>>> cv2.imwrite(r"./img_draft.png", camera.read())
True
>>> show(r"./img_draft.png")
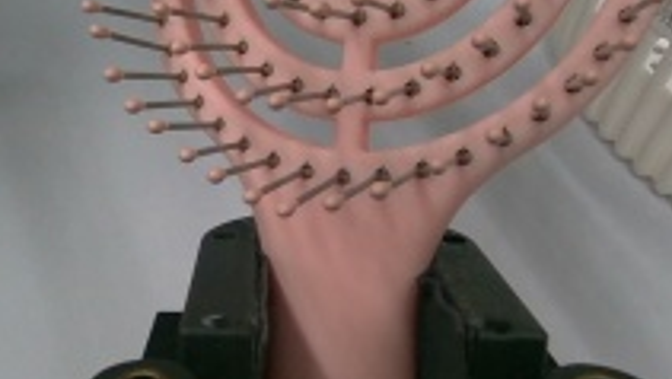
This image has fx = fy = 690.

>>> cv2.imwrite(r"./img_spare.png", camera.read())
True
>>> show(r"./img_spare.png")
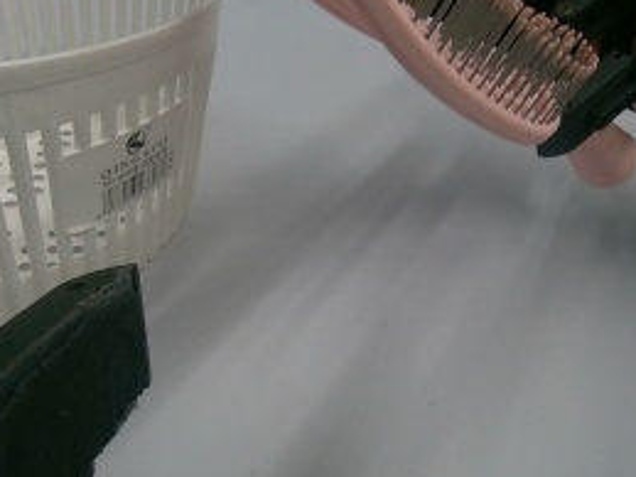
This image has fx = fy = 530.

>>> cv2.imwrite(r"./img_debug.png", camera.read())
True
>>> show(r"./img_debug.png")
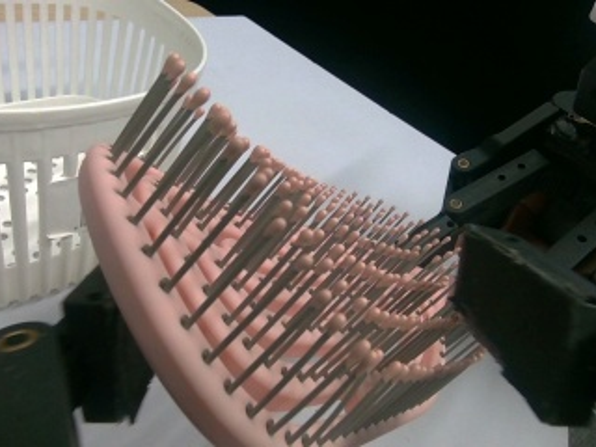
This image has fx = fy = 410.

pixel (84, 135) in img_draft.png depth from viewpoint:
20.2 centimetres
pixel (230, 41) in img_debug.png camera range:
47.1 centimetres
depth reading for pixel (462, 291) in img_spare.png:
25.2 centimetres
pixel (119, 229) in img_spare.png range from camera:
18.5 centimetres
